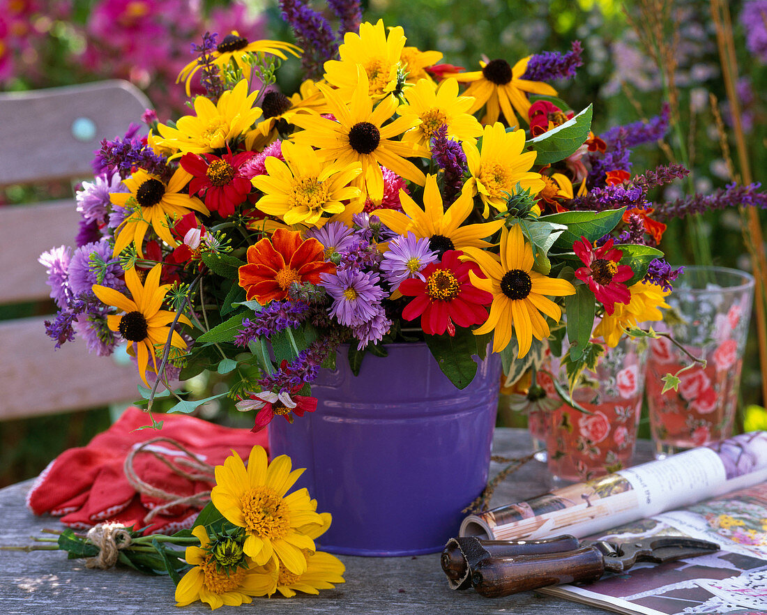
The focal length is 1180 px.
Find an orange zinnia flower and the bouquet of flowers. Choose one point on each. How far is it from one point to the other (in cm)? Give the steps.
Orange zinnia flower: pixel (282, 266), depth ~ 72.7 cm
Bouquet of flowers: pixel (359, 218), depth ~ 75.5 cm
Gap across the image ~ 5.6 cm
Depth gap = 75.5 - 72.7 = 2.8 cm
Straight-line distance = sqrt(gap across the image**2 + depth gap**2) = sqrt(5.6**2 + 2.8**2) = 6.3 cm
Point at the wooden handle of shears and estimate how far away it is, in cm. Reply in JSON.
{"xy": [535, 571], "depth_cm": 76.6}
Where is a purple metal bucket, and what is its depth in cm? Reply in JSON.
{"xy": [393, 450], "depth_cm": 82.5}
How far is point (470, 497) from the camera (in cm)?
86.9
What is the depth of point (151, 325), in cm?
78.4
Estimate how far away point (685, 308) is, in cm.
97.2
